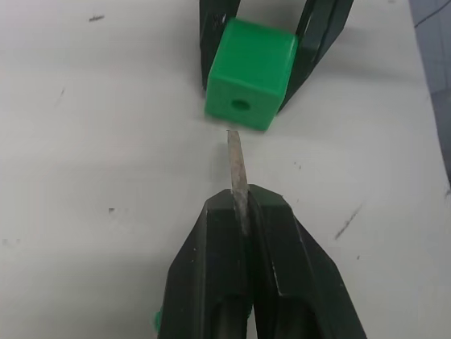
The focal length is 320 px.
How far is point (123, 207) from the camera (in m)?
0.124
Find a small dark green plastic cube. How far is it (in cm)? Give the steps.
Position in the image: (252, 66)
Opposite edges: (236, 123), (262, 27)
Apparent size = √((262 - 236)² + (123 - 27)²) = 99 px
Physical size ≈ 4.1 cm
Depth = focal length · physical size / apparent size = 320 · 4.1 / 99 = 13.3 cm
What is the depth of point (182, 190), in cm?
12.7
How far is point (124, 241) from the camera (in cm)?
11.7
